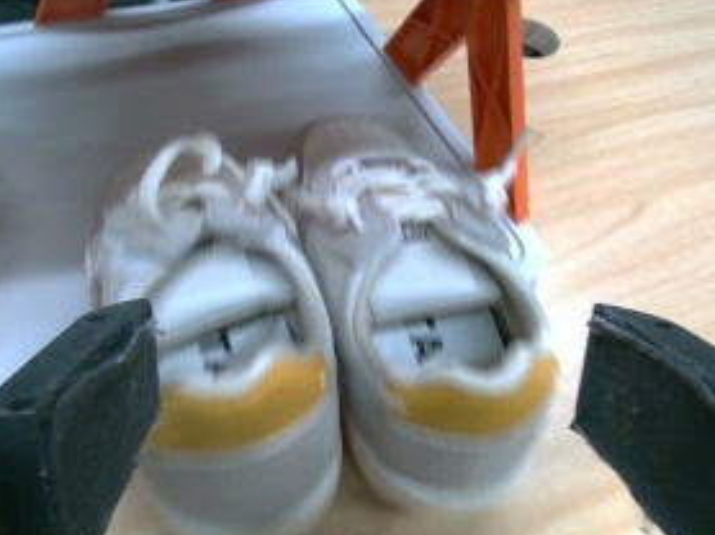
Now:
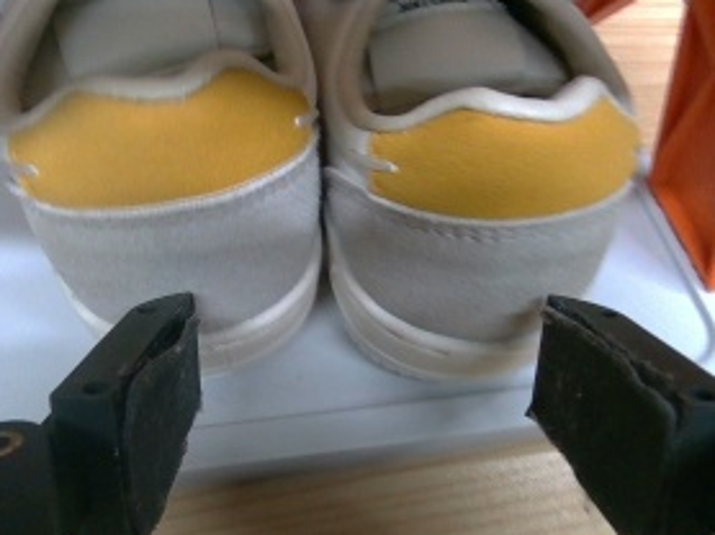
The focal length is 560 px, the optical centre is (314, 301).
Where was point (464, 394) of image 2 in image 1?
hidden
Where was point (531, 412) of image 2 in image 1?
on the gripper
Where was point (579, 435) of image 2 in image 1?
on the gripper
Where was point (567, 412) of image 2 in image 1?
on the gripper
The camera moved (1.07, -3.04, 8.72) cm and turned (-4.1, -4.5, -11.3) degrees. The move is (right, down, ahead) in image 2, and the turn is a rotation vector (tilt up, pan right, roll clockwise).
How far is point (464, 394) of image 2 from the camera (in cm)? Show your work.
Same point in image 1: hidden, so can't triangulate
Estimated depth ≈ 13.3 cm
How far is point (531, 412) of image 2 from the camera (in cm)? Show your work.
Same point in image 1: it moves with the camera, so can't triangulate
Estimated depth ≈ 9.6 cm
